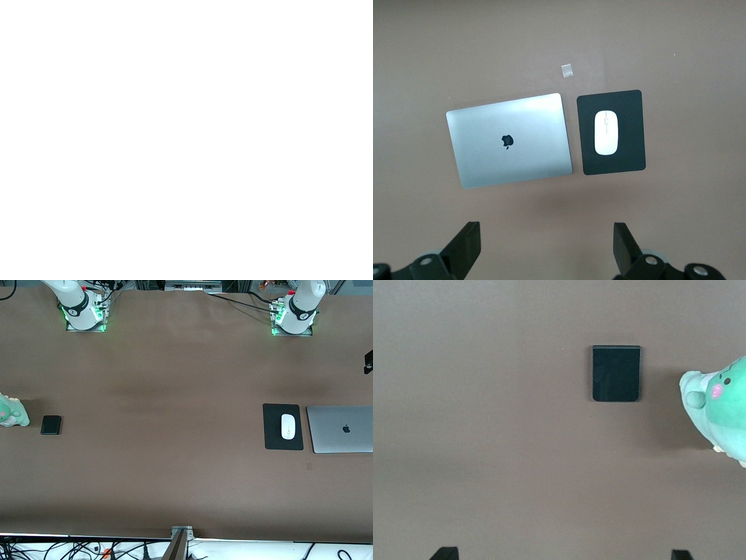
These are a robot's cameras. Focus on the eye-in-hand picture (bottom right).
Query: So which is further, pixel [717, 387] or pixel [570, 308]?
Result: Pixel [570, 308].
Query: camera to the phone near [616, 373] distance pls
Result: Approx. 55.4 centimeters.
Query: Pixel [656, 508] — depth?
Result: Approx. 60.3 centimeters.
